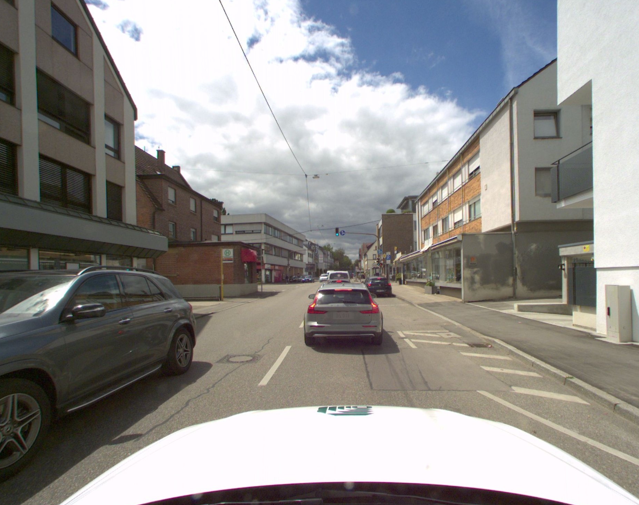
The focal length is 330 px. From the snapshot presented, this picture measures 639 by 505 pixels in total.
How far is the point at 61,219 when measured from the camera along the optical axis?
12.4m

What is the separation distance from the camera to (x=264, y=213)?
60.5m

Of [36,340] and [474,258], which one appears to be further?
[474,258]

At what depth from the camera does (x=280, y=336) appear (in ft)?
29.8

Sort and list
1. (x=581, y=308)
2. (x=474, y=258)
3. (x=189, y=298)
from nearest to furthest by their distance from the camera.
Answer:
(x=189, y=298) < (x=581, y=308) < (x=474, y=258)

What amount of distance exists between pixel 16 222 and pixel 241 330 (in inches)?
292

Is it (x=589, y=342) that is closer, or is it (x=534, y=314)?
(x=589, y=342)

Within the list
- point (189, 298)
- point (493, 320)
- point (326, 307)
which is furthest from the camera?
point (493, 320)

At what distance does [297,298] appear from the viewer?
23.7 metres

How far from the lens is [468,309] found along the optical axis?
13604mm

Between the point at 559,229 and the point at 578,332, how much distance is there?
1030 cm

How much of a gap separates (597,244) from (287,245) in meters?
67.9

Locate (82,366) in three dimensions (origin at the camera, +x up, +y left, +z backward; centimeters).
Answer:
(-117, 243, -353)

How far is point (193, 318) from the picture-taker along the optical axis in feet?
20.5

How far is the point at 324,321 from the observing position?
724cm

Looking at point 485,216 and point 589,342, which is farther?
point 485,216

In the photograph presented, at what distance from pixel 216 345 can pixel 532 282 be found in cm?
1524

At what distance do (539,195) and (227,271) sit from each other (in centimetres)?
2117

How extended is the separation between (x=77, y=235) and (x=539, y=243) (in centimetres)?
2001

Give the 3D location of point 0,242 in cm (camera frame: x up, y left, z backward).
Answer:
(26, 942, -1063)

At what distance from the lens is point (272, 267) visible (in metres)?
63.7

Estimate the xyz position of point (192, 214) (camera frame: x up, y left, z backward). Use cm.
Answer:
(359, 1228, -3394)

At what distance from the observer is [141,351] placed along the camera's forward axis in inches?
182
